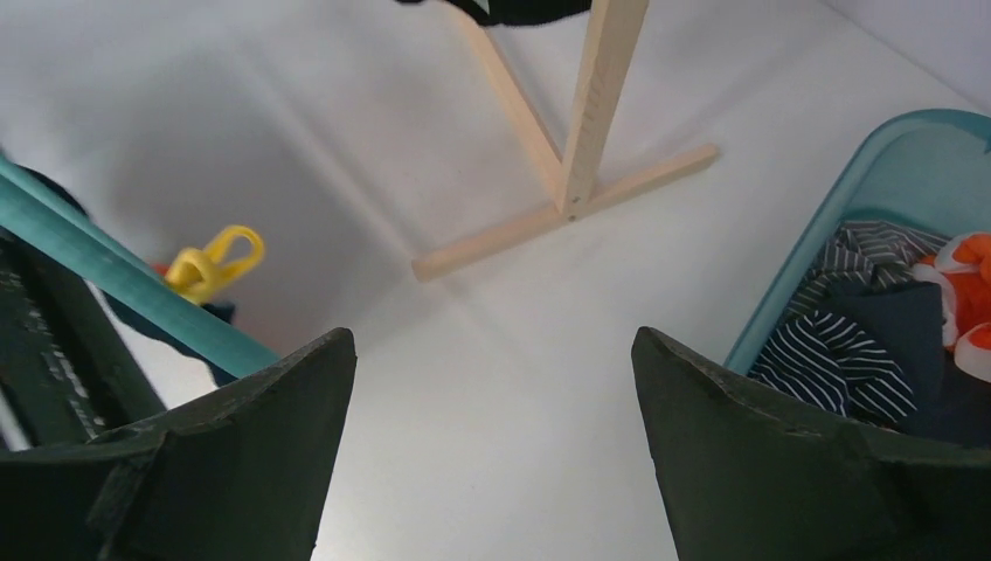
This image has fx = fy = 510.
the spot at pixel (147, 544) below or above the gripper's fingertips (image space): Below.
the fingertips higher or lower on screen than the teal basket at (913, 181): Lower.
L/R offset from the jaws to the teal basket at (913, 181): Right 32.8 cm.
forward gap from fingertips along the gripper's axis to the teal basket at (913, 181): 22.6 cm.
